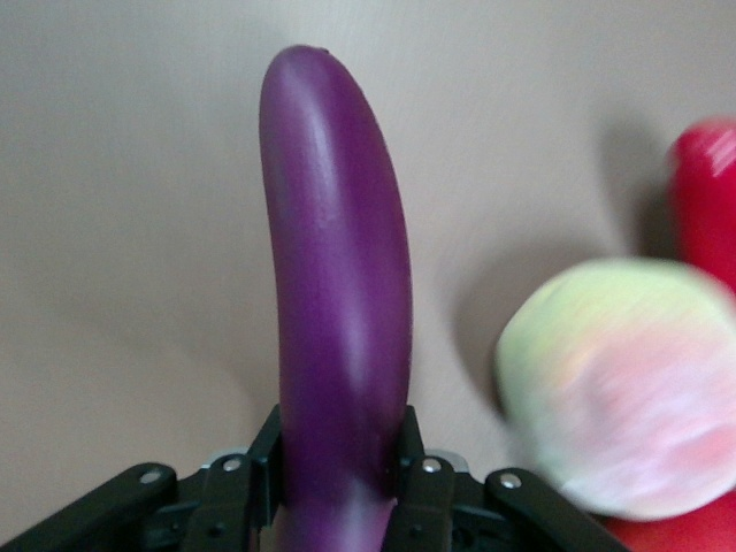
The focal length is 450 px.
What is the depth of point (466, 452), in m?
0.176
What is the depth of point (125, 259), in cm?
17.4
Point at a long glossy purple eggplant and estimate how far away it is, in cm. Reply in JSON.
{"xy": [336, 217], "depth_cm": 11.6}
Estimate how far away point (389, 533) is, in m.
0.086
